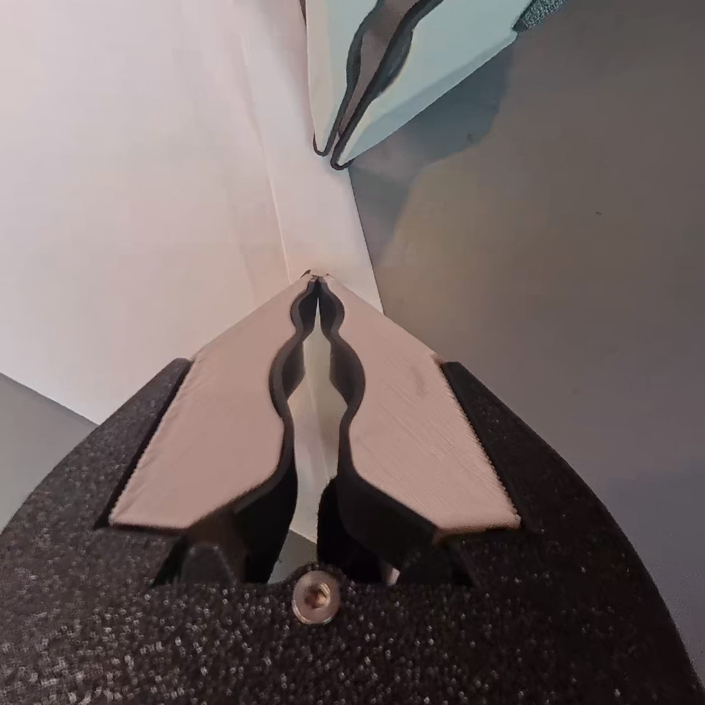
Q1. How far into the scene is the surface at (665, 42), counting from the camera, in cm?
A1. That's 16.6 centimeters.

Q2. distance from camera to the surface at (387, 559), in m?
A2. 0.077 meters or so.

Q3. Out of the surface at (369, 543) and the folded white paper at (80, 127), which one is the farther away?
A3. That's the folded white paper at (80, 127).

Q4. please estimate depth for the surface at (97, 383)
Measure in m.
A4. Maybe 0.145 meters.

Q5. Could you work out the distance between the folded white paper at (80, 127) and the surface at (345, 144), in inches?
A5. They're about 3.8 inches apart.

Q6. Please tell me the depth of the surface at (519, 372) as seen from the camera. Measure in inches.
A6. It's 6.3 inches away.

